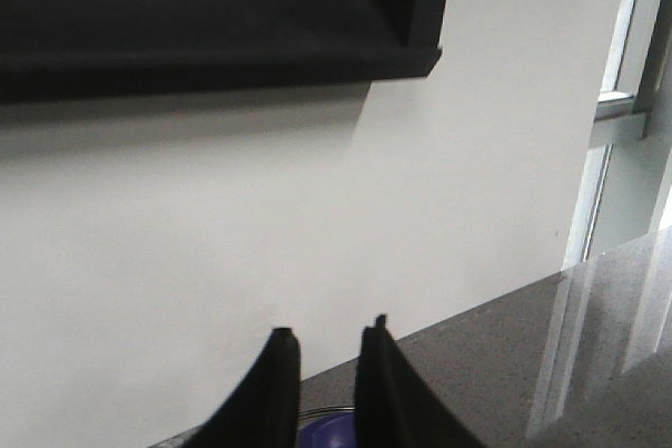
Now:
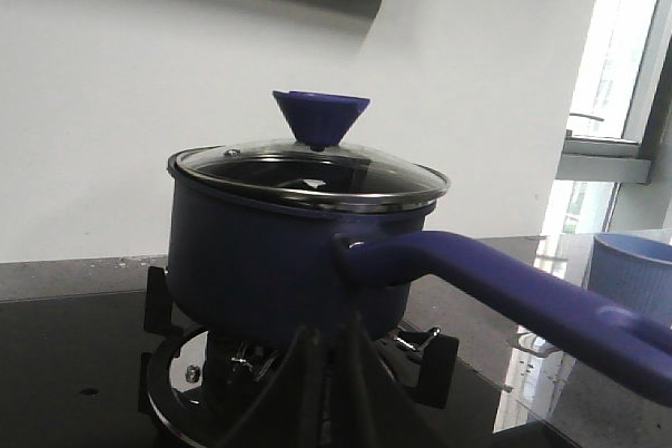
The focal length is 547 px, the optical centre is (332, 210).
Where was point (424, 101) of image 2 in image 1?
[432, 172]
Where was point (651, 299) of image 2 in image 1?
out of view
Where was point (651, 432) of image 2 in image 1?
out of view
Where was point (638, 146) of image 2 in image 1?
[633, 100]
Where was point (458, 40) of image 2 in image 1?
[469, 91]
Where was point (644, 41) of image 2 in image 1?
out of view
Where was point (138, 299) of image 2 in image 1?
out of view
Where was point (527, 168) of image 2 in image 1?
[547, 205]
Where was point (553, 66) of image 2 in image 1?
[575, 89]
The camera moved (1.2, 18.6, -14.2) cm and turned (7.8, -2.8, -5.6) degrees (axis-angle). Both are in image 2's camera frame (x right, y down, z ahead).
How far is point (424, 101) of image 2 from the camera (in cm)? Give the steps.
Same point in image 1: (432, 172)
Lens distortion: small
With the camera's turn undone = (432, 172) rotated by (-7.8, 2.8, 5.6) degrees = (460, 258)
Disparity in y = 258 - 101 = 157 px
Pixels from centre = 258 - 210 = 48 px
Depth = (focal length * move down - pixels from centre * move ahead) / disparity = (547 * 18.6 - 48 * (-14.2)) / 157 = (10174.2 - (-681.6)) / 157 = 10855.8 / 157 = 69.1 cm
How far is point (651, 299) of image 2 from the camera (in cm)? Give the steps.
Same point in image 1: out of view, so can't triangulate
Depth by eye ≈ 44.6 cm
